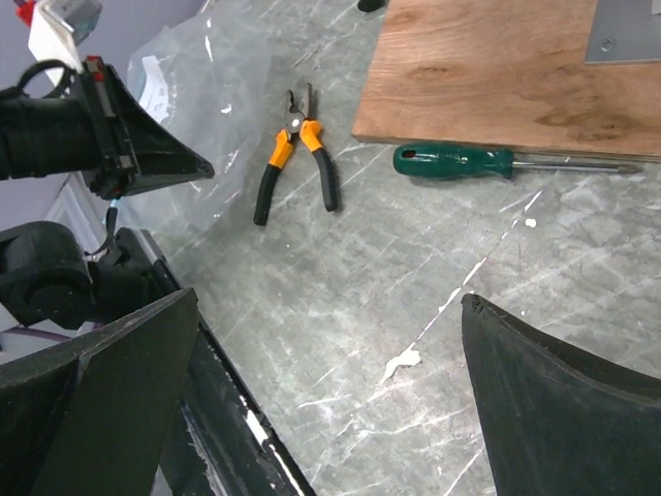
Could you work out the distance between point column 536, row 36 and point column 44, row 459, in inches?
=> 14.0 inches
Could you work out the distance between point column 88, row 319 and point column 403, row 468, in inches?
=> 12.8 inches
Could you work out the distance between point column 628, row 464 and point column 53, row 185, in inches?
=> 30.9 inches
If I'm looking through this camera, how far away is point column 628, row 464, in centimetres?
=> 6.0 centimetres
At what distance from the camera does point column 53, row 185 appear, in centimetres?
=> 68.3 centimetres
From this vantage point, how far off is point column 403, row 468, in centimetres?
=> 30.7 centimetres
